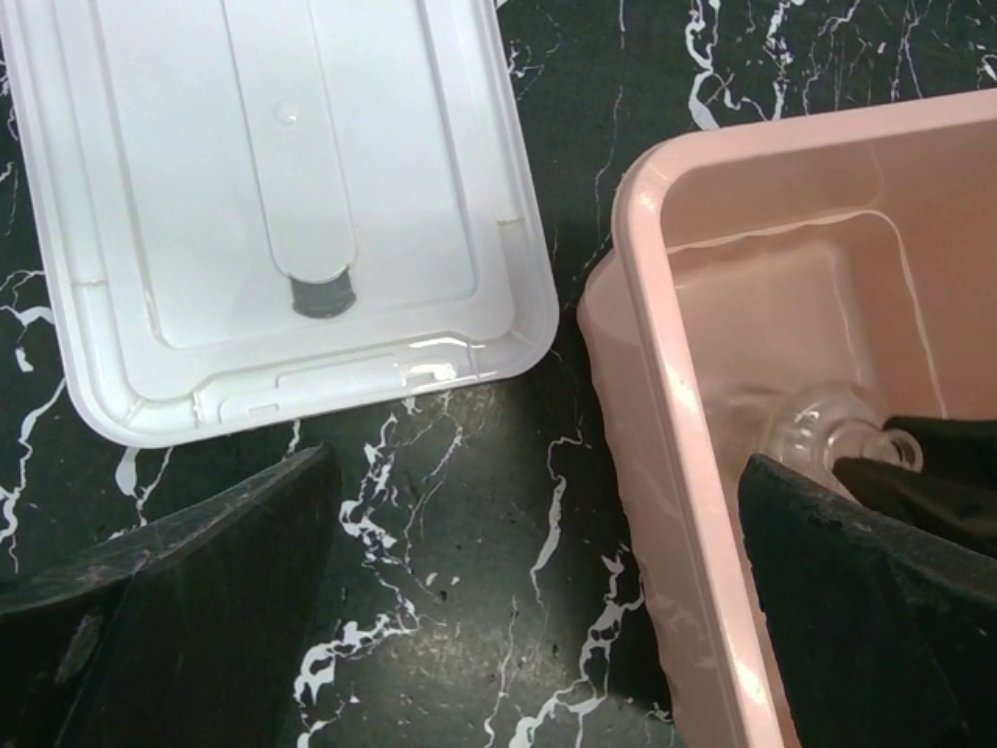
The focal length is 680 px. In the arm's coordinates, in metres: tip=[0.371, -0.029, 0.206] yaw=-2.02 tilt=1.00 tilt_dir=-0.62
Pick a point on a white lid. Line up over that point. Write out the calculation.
White lid: at (270, 141)
Where the gripper would land: (444, 455)
Gap right in the image ≈ -0.086 m
Gap up in the image ≈ 0.149 m
Image right, in the arm's axes = (cos(yaw), sin(yaw)) = (cos(-2.02), sin(-2.02)) = (-0.434, -0.901)
Image up, in the arm's axes = (-sin(yaw), cos(yaw)) = (0.901, -0.434)
Move = gap right × image right + gap up × image up = -0.086 × (-0.434, -0.901) + 0.149 × (0.901, -0.434) = (0.172, 0.013) m
New position = tip + move = (0.371, -0.029) + (0.172, 0.013) = (0.543, -0.016) m
Length of the move = √(0.172² + 0.013²) = 0.172 m
Already lined up (within 0.02 m)? 0.172 ≥ 0.02, so no
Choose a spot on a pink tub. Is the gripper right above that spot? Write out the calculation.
Pink tub: at (894, 250)
Where the gripper would land: (444, 455)
Gap right in the image ≈ 0.232 m
Gap up in the image ≈ 0.110 m
Image right, in the arm's axes = (cos(yaw), sin(yaw)) = (cos(-2.02), sin(-2.02)) = (-0.434, -0.901)
Image up, in the arm's axes = (-sin(yaw), cos(yaw)) = (0.901, -0.434)
Move = gap right × image right + gap up × image up = 0.232 × (-0.434, -0.901) + 0.110 × (0.901, -0.434) = (-0.002, -0.257) m
New position = tip + move = (0.371, -0.029) + (-0.002, -0.257) = (0.369, -0.286) m
Length of the move = √((-0.002)² + (-0.257)²) = 0.257 m
Lined up (within 0.02 m)? 0.257 ≥ 0.02, so no
